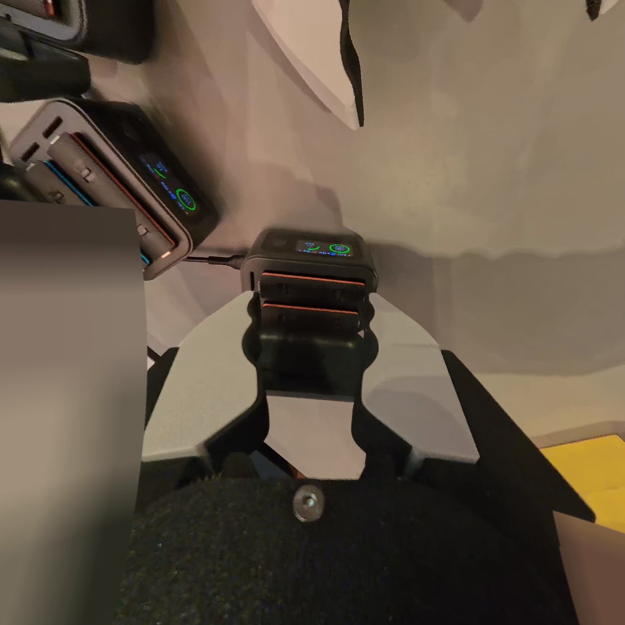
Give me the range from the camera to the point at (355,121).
around 11.3 centimeters
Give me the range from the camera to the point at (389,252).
around 19.1 centimeters
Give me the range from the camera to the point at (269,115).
around 14.8 centimeters
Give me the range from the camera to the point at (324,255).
around 15.2 centimeters
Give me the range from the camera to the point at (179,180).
around 15.1 centimeters
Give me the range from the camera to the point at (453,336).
around 23.1 centimeters
